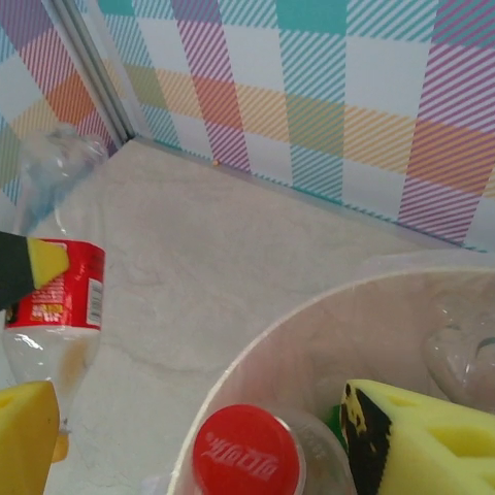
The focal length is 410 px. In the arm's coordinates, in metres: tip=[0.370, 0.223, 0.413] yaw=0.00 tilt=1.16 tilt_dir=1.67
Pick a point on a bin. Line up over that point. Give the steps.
Bin: at (279, 341)
Going straight down, the gripper lands at: (220, 435)
Error right in the picture ≈ 0.021 m
Error up in the picture ≈ 0.068 m
Picture right, in the arm's axes = (cos(yaw), sin(yaw)) = (cos(0.00), sin(0.00)) = (1.000, 0.000)
Picture up, in the arm's axes = (-sin(yaw), cos(yaw)) = (0.000, 1.000)
Move = error right · picture right + error up · picture up = 0.021 · (1.000, 0.000) + 0.068 · (0.000, 1.000) = (0.021, 0.068) m
Target = tip + move = (0.370, 0.223) + (0.021, 0.068) = (0.391, 0.291) m
Distance to move = √(0.021² + 0.068²) = 0.071 m
Lined up already (within 0.02 m)? 0.071 ≥ 0.02, so no
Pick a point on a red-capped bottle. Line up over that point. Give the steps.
Red-capped bottle: at (243, 454)
Going straight down, the gripper lands at: (220, 435)
Error right in the picture ≈ 0.007 m
Error up in the picture ≈ -0.005 m
Picture right, in the arm's axes = (cos(yaw), sin(yaw)) = (cos(0.00), sin(0.00)) = (1.000, 0.000)
Picture up, in the arm's axes = (-sin(yaw), cos(yaw)) = (0.000, 1.000)
Move = error right · picture right + error up · picture up = 0.007 · (1.000, 0.000) + (-0.005) · (0.000, 1.000) = (0.007, -0.005) m
Target = tip + move = (0.370, 0.223) + (0.007, -0.005) = (0.377, 0.218) m
Distance to move = √(0.007² + (-0.005)²) = 0.009 m
Lined up already (within 0.02 m)? 0.009 < 0.02, so yes
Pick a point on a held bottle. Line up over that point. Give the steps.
Held bottle: at (58, 299)
Going straight down, the gripper lands at: (220, 435)
Error right in the picture ≈ -0.127 m
Error up in the picture ≈ 0.124 m
Picture right, in the arm's axes = (cos(yaw), sin(yaw)) = (cos(0.00), sin(0.00)) = (1.000, 0.000)
Picture up, in the arm's axes = (-sin(yaw), cos(yaw)) = (0.000, 1.000)
Move = error right · picture right + error up · picture up = -0.127 · (1.000, 0.000) + 0.124 · (0.000, 1.000) = (-0.127, 0.124) m
Target = tip + move = (0.370, 0.223) + (-0.127, 0.124) = (0.243, 0.347) m
Distance to move = √((-0.127)² + 0.124²) = 0.177 m
Lined up already (within 0.02 m)? 0.177 ≥ 0.02, so no
